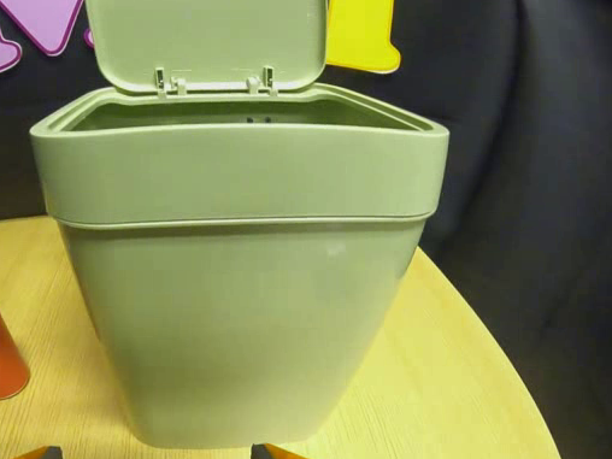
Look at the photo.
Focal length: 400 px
What's the depth to point (251, 429)?
Options: 26.0 centimeters | 56.0 centimeters
Answer: 26.0 centimeters
What's the depth to point (212, 149)?
Options: 7.6 centimeters | 13.7 centimeters
Answer: 13.7 centimeters
What's the depth to point (372, 166)?
Options: 16.0 centimeters | 34.4 centimeters | 7.4 centimeters
Answer: 16.0 centimeters
What's the depth to the bin near (239, 243)?
Options: 3.8 centimeters | 16.3 centimeters | 7.9 centimeters | 1.9 centimeters
Answer: 16.3 centimeters
What's the depth to point (484, 270)?
Options: 74.7 centimeters | 138.0 centimeters | 40.4 centimeters
Answer: 74.7 centimeters
